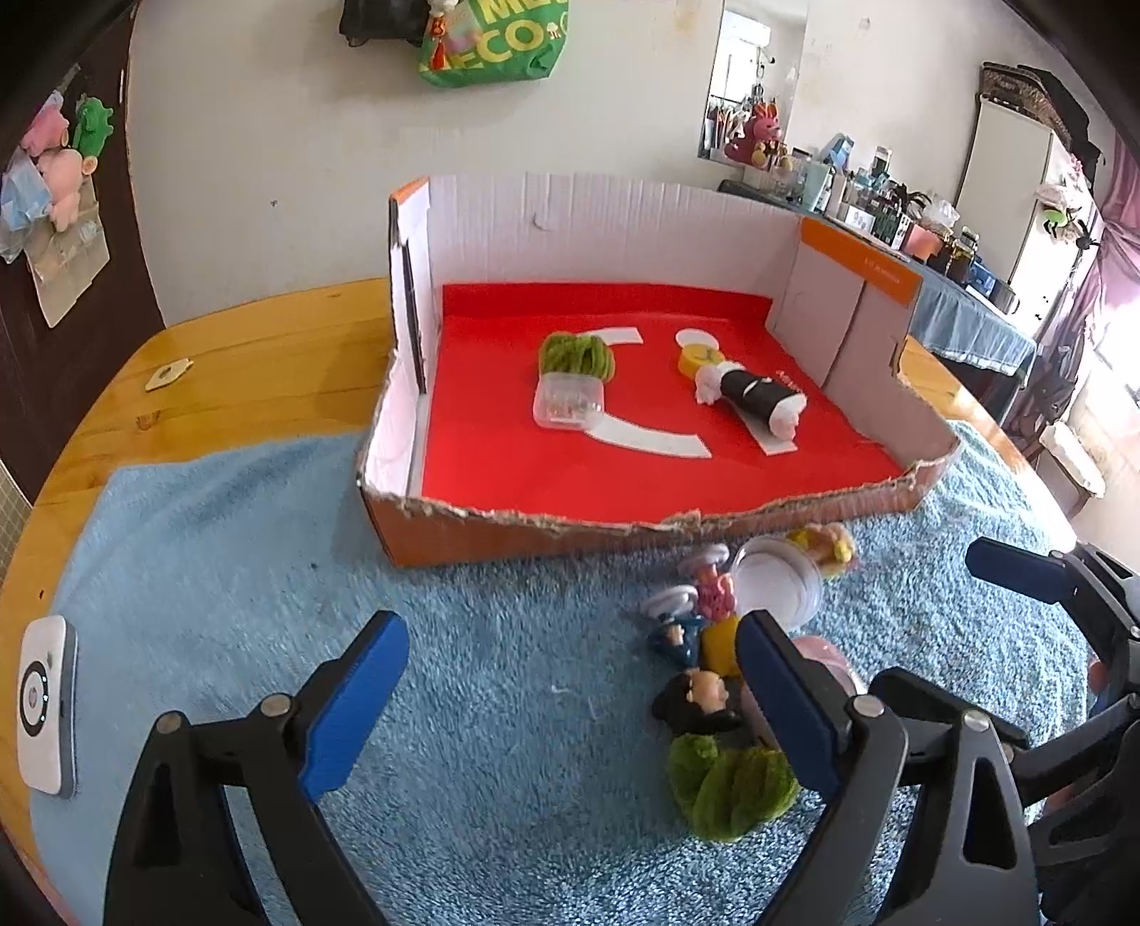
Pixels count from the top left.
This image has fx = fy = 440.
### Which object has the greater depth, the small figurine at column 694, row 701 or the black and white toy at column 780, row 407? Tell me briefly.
The farther one is the black and white toy.

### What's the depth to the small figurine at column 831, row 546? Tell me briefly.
I'd say 15.9 centimeters.

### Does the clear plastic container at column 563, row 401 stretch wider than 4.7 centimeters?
No

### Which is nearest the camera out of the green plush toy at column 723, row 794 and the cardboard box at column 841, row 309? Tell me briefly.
Going with the green plush toy.

